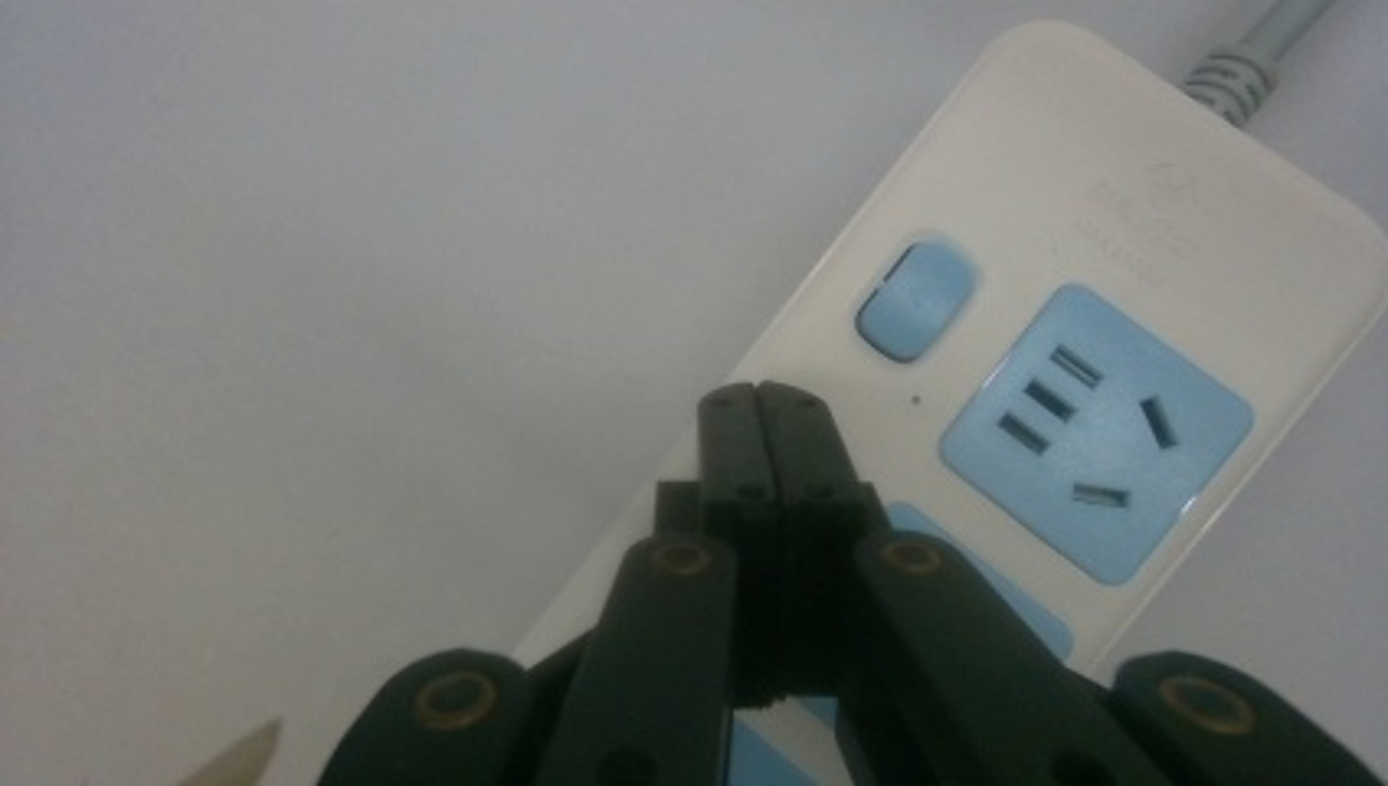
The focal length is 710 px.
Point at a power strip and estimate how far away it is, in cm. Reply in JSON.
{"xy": [1085, 302], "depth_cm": 10.8}
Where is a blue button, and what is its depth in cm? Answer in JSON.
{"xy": [908, 312], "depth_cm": 11.1}
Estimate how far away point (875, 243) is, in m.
0.113
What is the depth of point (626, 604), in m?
0.064
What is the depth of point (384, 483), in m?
0.150
